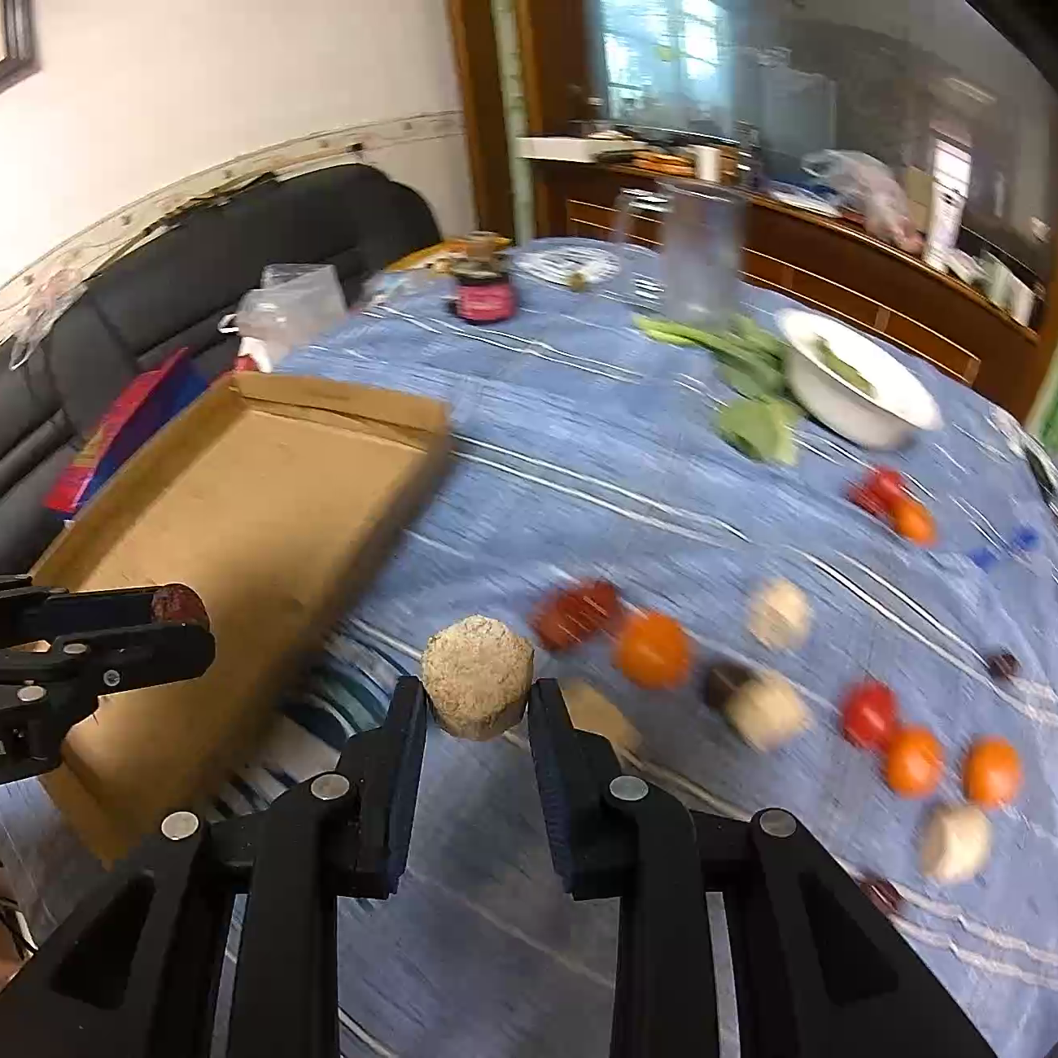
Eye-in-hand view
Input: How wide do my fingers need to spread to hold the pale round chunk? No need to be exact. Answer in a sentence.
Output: The pale round chunk has a width of 3 cm.
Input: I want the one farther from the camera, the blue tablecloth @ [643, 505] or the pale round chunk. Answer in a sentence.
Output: In this photo, of the blue tablecloth and the pale round chunk, the more distant one is the blue tablecloth.
